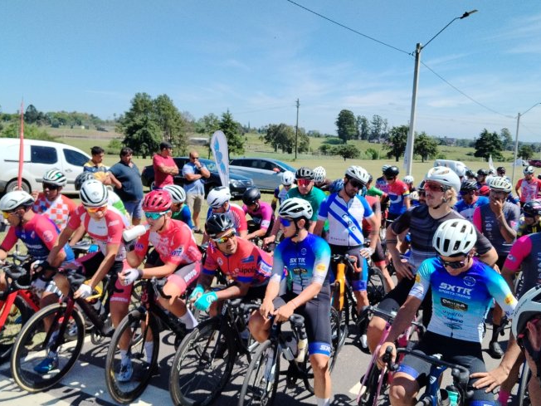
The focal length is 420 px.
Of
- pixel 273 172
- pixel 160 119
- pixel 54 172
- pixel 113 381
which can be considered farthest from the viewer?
pixel 160 119

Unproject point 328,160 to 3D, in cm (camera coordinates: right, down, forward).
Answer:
(904, -652, 6507)

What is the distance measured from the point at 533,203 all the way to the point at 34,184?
51.7ft

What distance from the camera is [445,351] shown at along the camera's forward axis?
10.3 feet

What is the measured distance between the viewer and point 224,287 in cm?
449

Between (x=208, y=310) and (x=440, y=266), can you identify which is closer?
(x=440, y=266)

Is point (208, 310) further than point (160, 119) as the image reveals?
No

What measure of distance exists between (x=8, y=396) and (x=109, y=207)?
205cm

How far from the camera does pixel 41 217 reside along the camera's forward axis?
494 cm

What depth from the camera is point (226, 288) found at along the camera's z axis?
4.30 metres

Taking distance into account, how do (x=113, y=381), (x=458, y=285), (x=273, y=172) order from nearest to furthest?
1. (x=458, y=285)
2. (x=113, y=381)
3. (x=273, y=172)

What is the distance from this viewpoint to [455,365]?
2.80 metres

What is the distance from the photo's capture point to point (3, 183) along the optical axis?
50.4 feet

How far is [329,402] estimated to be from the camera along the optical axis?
390 cm

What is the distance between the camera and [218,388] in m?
4.10

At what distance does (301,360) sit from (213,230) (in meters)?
1.44

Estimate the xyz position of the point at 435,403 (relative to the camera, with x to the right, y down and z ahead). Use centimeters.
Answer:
(113, 138, 289)

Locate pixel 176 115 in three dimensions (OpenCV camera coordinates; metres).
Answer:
(-16.40, -15.19, 73.99)

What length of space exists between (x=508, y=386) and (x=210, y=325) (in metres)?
2.79

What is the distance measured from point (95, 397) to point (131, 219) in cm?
562

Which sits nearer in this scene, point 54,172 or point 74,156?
point 54,172

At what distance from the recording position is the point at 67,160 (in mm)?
16754

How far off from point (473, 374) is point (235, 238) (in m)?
2.36
